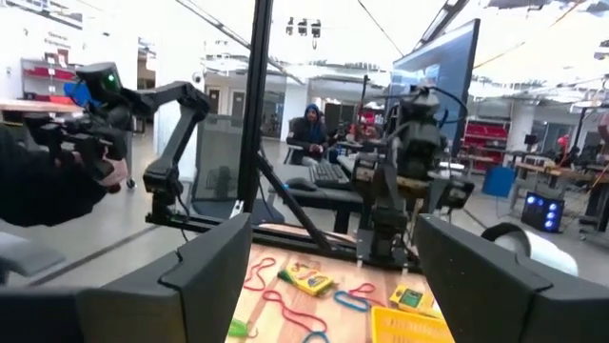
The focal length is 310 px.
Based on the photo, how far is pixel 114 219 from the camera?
2.95 m

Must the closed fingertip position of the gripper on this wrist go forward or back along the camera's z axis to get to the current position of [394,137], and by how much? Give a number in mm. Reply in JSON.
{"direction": "forward", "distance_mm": 401}

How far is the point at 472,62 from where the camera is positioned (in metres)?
0.93

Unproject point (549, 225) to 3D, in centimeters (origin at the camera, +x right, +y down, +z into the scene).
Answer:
(340.1, 72.7, 427.3)

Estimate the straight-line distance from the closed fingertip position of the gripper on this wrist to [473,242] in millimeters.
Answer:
44

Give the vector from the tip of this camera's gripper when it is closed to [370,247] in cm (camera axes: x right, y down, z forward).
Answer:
(15.8, 17.1, 68.5)

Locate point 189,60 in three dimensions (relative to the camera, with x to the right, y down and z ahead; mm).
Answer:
(-1497, -1464, 4028)

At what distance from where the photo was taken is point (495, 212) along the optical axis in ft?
15.67

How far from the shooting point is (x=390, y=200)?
46.4 centimetres

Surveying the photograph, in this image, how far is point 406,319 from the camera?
0.48 meters

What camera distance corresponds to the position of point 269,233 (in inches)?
33.22

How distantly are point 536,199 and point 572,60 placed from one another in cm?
211.9

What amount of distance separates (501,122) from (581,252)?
2204 mm

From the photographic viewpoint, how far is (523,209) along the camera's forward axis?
15.122ft

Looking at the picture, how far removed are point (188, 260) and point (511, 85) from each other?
5862 mm

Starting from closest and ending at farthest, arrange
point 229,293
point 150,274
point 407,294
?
point 150,274 → point 229,293 → point 407,294

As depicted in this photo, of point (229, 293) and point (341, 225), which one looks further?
point (341, 225)

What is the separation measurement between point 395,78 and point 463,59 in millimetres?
626

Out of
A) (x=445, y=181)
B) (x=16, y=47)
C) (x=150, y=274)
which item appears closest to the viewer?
(x=150, y=274)

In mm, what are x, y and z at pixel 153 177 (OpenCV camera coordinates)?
(-400, 13, 818)

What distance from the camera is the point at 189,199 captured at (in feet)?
6.53

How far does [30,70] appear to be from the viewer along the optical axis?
444.1 cm

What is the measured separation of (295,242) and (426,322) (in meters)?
0.40

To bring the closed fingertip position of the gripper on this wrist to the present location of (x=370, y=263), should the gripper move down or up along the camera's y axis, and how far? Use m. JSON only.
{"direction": "down", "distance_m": 0.199}

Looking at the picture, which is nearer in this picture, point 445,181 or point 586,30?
point 445,181

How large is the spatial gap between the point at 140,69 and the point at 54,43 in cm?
120.5

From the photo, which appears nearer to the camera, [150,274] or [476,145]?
[150,274]
